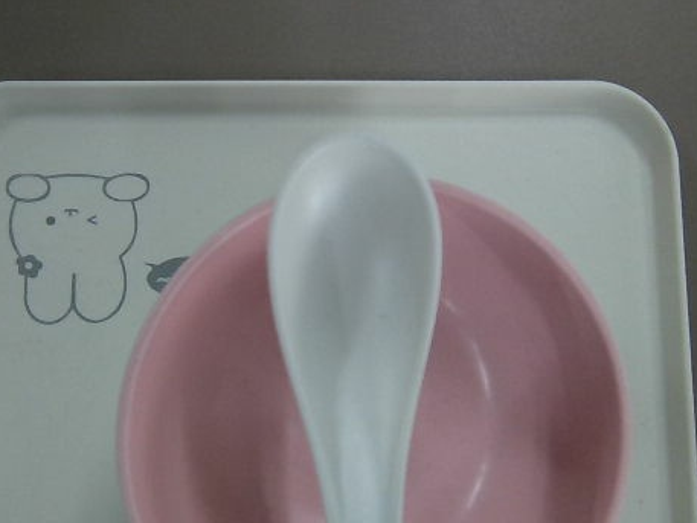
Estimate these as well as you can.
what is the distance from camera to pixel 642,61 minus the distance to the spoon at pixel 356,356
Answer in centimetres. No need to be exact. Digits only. 15
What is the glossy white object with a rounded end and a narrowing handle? A spoon
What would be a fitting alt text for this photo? A white spoon over a pink bowl on a pale tray with a cartoon animal drawing.
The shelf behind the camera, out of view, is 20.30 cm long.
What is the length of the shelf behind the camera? 20.30 cm
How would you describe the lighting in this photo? The lighting is dim and soft, with muted colours.
